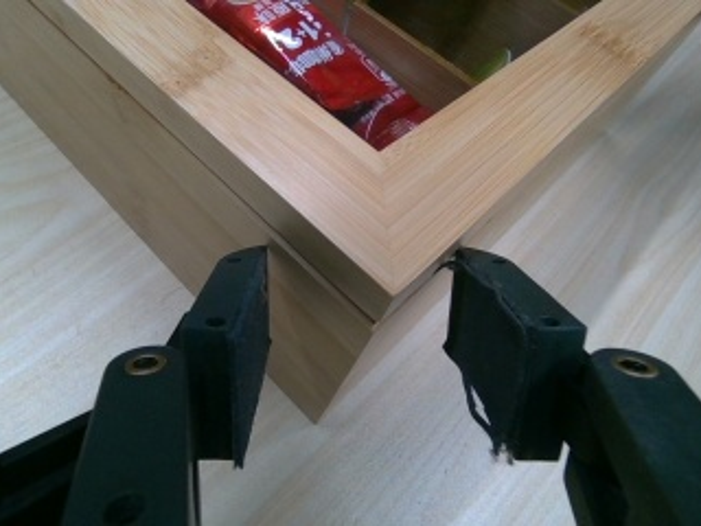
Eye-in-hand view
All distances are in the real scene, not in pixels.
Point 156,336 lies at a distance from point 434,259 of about 11 cm.
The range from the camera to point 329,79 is 13 cm.
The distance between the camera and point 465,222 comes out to 8 cm.
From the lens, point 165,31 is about 9 cm away.
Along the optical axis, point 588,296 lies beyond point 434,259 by 12 cm.
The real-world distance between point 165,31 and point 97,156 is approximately 8 cm.
